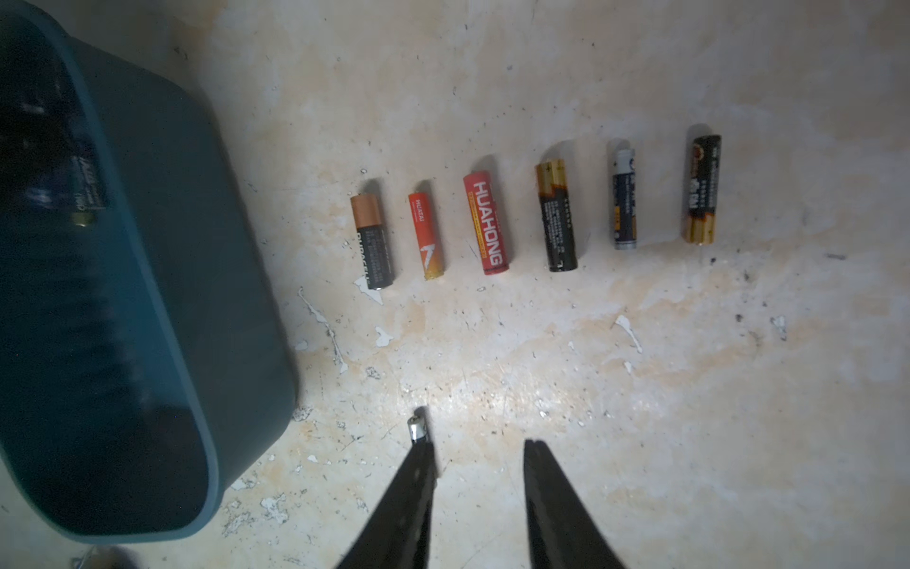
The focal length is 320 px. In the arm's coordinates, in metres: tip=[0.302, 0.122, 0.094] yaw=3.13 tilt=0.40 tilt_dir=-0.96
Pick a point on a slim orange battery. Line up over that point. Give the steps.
Slim orange battery: at (422, 208)
Spot straight below the gripper: (510, 356)
Gap right in the picture: about -0.046 m
Gap up in the picture: about 0.074 m
Picture right, in the arm's axes = (cos(yaw), sin(yaw)) = (cos(3.13), sin(3.13)) = (-1.000, 0.012)
Picture up, in the arm's axes = (-sin(yaw), cos(yaw)) = (-0.012, -1.000)
Move = gap right * picture right + gap up * picture up = -0.046 * (-1.000, 0.012) + 0.074 * (-0.012, -1.000) = (0.045, -0.075) m
Goal = tip + move = (0.302, 0.122) + (0.045, -0.075) = (0.347, 0.047) m
Length of the move = sqrt(0.045^2 + (-0.075)^2) = 0.087 m
Lined up before moving (within 0.02 m)? 0.087 >= 0.02, so no
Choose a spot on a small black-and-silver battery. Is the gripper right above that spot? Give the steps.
Small black-and-silver battery: at (623, 162)
Spot straight below the gripper: (510, 356)
Gap right in the picture: about 0.049 m
Gap up in the picture: about 0.093 m
Picture right, in the arm's axes = (cos(yaw), sin(yaw)) = (cos(3.13), sin(3.13)) = (-1.000, 0.012)
Picture up, in the arm's axes = (-sin(yaw), cos(yaw)) = (-0.012, -1.000)
Move = gap right * picture right + gap up * picture up = 0.049 * (-1.000, 0.012) + 0.093 * (-0.012, -1.000) = (-0.050, -0.092) m
Goal = tip + move = (0.302, 0.122) + (-0.050, -0.092) = (0.252, 0.030) m
Length of the move = sqrt((-0.050)^2 + (-0.092)^2) = 0.105 m
Lined up (within 0.02 m)? 0.105 >= 0.02, so no
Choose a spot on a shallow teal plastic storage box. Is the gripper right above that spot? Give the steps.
Shallow teal plastic storage box: at (150, 380)
Spot straight below the gripper: (510, 356)
Gap right in the picture: about -0.266 m
Gap up in the picture: about -0.040 m
Picture right, in the arm's axes = (cos(yaw), sin(yaw)) = (cos(3.13), sin(3.13)) = (-1.000, 0.012)
Picture up, in the arm's axes = (-sin(yaw), cos(yaw)) = (-0.012, -1.000)
Move = gap right * picture right + gap up * picture up = -0.266 * (-1.000, 0.012) + (-0.040) * (-0.012, -1.000) = (0.266, 0.037) m
Goal = tip + move = (0.302, 0.122) + (0.266, 0.037) = (0.568, 0.159) m
Length of the move = sqrt(0.266^2 + 0.037^2) = 0.269 m
Lined up (within 0.02 m)? 0.269 >= 0.02, so no
